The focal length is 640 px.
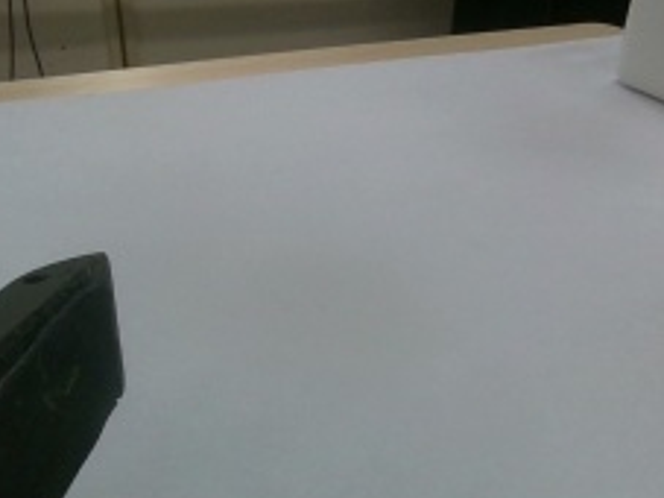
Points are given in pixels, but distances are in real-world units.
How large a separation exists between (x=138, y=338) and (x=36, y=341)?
0.164 m

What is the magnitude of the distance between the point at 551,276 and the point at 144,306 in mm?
171

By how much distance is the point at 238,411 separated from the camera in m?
0.208

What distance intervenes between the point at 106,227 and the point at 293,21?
1508 millimetres

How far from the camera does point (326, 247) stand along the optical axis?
28.5cm

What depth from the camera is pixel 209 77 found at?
50.5 centimetres

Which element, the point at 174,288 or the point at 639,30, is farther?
the point at 639,30

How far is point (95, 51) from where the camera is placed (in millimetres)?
1455

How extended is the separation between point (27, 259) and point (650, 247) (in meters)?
0.281

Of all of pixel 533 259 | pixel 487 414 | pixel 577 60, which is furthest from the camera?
pixel 577 60

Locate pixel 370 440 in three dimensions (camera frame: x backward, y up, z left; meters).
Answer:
(-0.200, -0.060, -0.012)

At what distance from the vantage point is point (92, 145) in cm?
34.5

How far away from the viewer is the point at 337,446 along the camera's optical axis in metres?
0.199

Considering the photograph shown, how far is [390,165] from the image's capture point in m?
0.352

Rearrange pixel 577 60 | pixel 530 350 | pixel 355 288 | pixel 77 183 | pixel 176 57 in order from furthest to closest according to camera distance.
pixel 176 57 > pixel 577 60 > pixel 77 183 > pixel 355 288 > pixel 530 350

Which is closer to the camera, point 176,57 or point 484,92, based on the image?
point 484,92

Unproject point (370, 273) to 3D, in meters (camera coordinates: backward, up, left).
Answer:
(-0.271, -0.010, -0.016)

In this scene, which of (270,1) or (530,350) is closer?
(530,350)

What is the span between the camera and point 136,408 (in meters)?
0.207

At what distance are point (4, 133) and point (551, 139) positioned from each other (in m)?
0.321

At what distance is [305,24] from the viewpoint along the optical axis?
5.566ft

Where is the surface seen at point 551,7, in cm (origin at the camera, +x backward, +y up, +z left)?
(-148.5, 57.6, -52.4)
